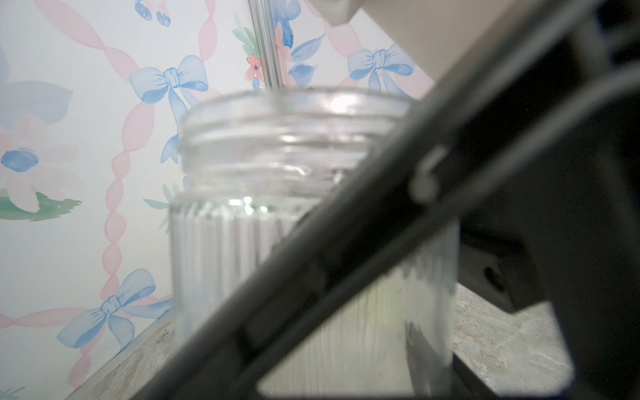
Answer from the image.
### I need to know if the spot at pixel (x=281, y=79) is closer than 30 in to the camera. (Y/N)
Y

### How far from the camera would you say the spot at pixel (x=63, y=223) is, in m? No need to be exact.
0.34 m

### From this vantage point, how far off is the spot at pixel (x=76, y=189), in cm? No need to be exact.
34 cm

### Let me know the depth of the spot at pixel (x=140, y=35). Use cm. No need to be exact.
37 cm

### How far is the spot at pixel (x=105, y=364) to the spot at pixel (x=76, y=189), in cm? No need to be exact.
30 cm

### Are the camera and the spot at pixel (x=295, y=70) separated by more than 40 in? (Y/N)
N

